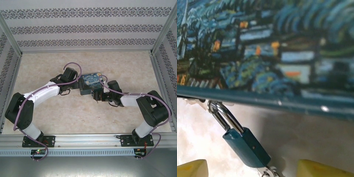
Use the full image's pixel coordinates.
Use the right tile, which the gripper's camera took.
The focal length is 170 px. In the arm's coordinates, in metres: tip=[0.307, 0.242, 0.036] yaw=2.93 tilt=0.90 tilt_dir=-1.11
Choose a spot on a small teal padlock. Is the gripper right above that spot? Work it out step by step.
Small teal padlock: at (245, 146)
Spot straight below the gripper: (262, 165)
Gap right in the picture: about -0.003 m
Gap up in the picture: about 0.012 m
Picture right, in the arm's axes = (cos(yaw), sin(yaw)) = (cos(2.93), sin(2.93)) = (-0.978, 0.210)
Picture up, in the arm's axes = (-sin(yaw), cos(yaw)) = (-0.210, -0.978)
Move = gap right * picture right + gap up * picture up = -0.003 * (-0.978, 0.210) + 0.012 * (-0.210, -0.978) = (0.000, -0.012) m
Goal = tip + move = (0.307, 0.242) + (0.000, -0.012) = (0.307, 0.230) m
Length of the move = sqrt(0.000^2 + (-0.012)^2) = 0.012 m
Lined up (within 0.02 m)? 0.012 < 0.02, so yes
